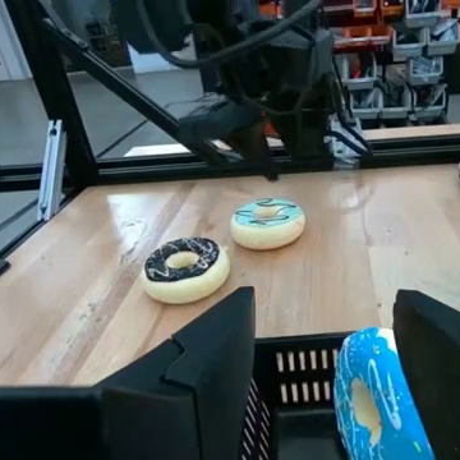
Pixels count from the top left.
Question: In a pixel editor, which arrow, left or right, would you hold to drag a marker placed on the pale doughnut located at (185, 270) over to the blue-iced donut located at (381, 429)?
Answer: Right.

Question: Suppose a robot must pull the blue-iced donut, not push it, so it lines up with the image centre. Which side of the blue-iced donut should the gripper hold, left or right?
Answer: Left.

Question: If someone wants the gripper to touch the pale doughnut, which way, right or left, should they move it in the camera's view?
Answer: Left.

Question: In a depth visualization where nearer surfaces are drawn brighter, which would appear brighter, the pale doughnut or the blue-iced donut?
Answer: The blue-iced donut.

